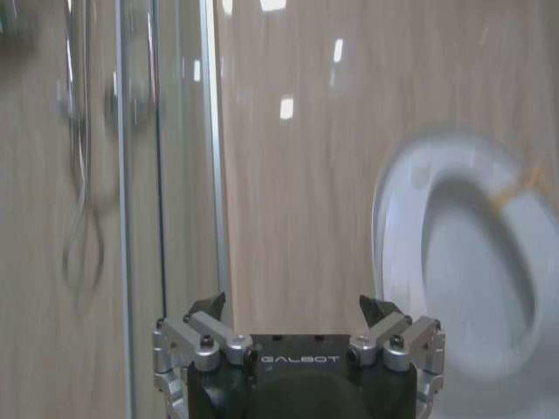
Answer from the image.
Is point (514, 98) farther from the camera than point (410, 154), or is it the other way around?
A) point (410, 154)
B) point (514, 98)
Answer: B)
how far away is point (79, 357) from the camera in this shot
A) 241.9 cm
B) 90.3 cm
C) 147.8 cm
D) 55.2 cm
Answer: B)
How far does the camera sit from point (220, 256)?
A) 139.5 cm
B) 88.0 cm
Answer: B)
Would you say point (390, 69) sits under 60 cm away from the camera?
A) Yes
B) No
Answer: B)
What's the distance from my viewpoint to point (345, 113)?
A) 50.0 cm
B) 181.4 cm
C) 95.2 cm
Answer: C)
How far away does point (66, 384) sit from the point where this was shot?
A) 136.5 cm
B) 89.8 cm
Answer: B)
